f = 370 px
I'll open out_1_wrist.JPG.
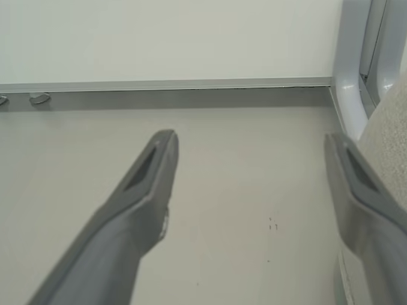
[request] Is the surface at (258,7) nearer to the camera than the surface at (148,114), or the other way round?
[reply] the surface at (258,7)
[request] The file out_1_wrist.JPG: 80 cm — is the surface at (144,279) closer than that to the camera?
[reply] yes
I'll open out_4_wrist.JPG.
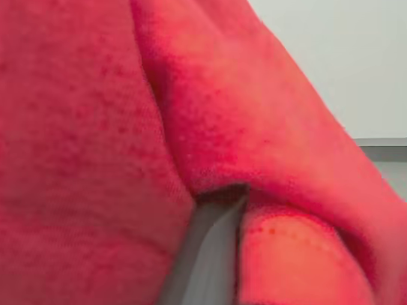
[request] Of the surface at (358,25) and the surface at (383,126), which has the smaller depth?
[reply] the surface at (358,25)
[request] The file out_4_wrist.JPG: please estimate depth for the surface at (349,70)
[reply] 64.9 cm
